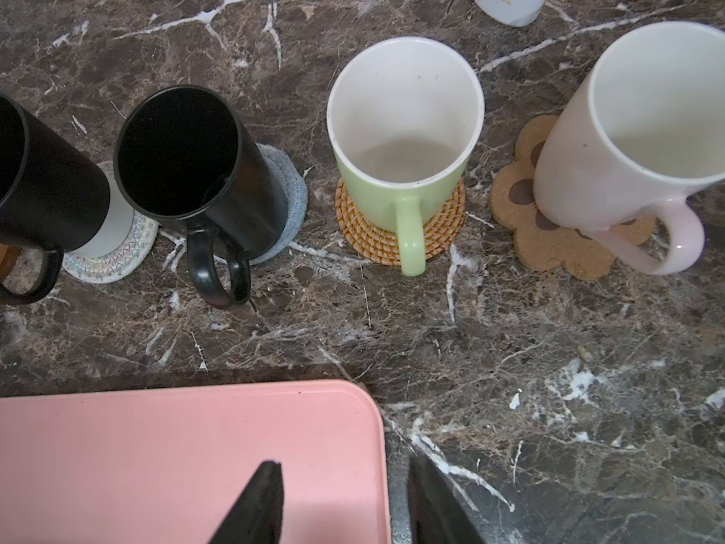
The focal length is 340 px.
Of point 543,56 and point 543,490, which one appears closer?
point 543,490

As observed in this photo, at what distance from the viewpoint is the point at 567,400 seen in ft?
0.837

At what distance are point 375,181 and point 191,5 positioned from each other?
12.78 inches

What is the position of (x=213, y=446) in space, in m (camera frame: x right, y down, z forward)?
(-0.117, 0.127, 0.260)

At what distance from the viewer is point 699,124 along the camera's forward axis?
203 millimetres

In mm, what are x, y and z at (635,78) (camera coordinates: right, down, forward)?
(154, -102, 207)

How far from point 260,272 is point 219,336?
0.060 meters

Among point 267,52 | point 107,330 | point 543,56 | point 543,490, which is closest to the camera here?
point 543,490

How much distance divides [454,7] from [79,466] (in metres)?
0.491

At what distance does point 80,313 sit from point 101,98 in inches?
7.89

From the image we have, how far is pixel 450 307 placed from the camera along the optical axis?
0.273 metres

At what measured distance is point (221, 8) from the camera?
13.58 inches

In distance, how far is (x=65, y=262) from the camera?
0.295m

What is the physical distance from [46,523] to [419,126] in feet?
1.331

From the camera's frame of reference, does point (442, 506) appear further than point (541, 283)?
No

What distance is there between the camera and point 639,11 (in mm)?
314

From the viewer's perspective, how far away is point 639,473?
244 millimetres

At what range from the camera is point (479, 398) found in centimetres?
25.9

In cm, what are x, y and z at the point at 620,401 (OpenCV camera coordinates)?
(18.3, 8.6, 25.3)

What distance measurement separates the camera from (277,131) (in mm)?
313

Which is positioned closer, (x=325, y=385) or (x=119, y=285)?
(x=325, y=385)

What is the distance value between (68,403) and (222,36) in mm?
343

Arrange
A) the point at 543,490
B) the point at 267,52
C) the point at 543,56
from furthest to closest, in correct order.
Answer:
the point at 267,52, the point at 543,56, the point at 543,490
